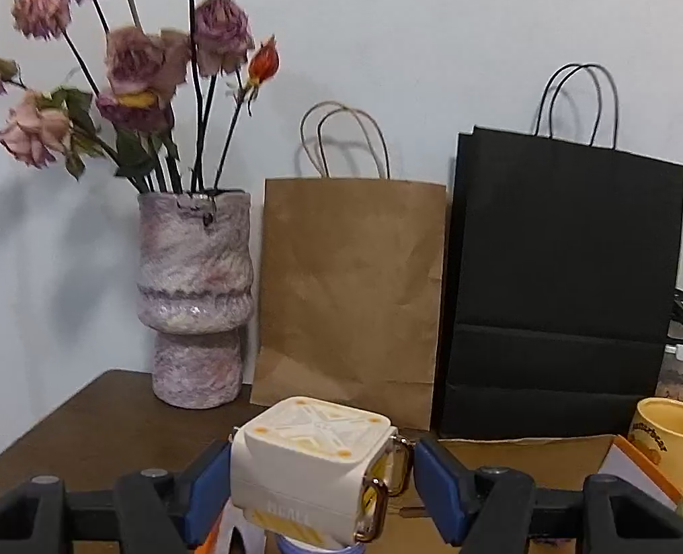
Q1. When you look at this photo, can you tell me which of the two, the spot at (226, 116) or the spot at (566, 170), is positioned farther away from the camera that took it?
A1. the spot at (226, 116)

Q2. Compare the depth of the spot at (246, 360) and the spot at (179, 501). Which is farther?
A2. the spot at (246, 360)

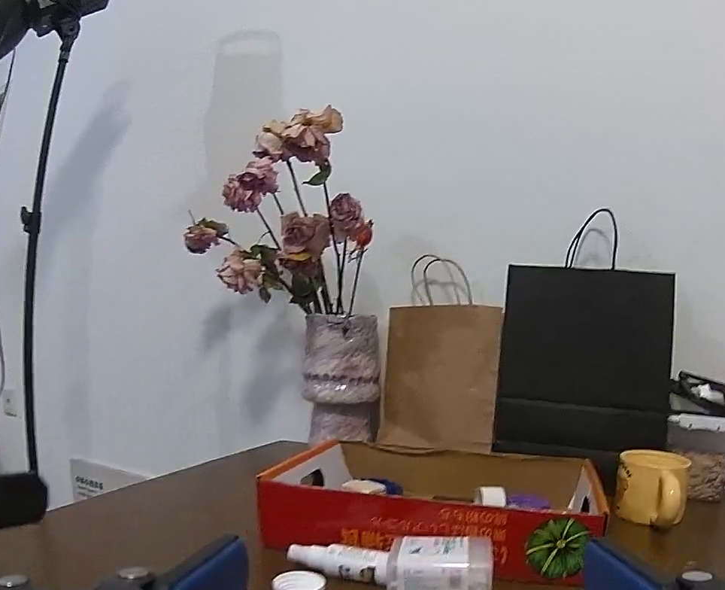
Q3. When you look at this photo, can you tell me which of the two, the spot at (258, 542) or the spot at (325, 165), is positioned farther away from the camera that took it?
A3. the spot at (325, 165)

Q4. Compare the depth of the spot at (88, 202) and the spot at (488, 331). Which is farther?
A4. the spot at (88, 202)

